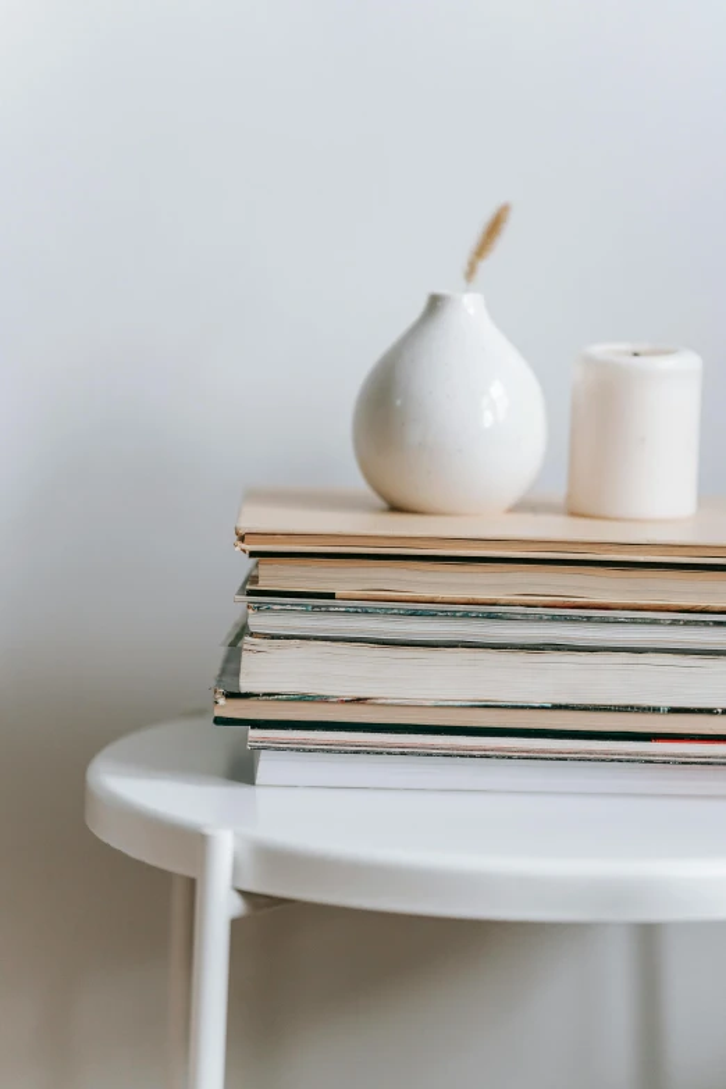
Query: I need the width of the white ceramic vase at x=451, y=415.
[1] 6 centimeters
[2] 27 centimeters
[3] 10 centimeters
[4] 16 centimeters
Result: 3
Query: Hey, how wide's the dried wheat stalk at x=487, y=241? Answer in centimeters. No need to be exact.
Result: 1 centimeter
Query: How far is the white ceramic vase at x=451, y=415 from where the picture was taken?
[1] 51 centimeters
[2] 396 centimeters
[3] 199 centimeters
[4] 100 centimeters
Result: 4
